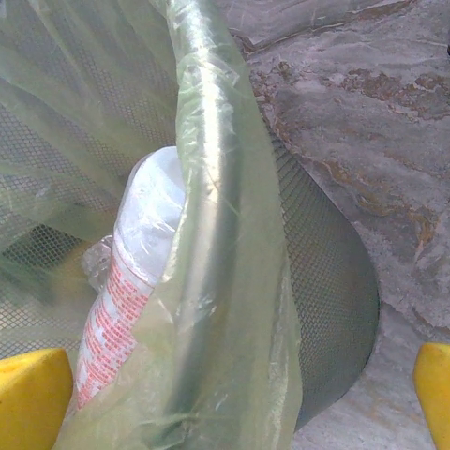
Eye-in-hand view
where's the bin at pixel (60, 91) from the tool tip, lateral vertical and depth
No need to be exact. The fingertips need to go 11 centimeters left, 5 centimeters up and 16 centimeters forward.
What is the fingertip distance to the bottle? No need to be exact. The gap is 5 centimeters.
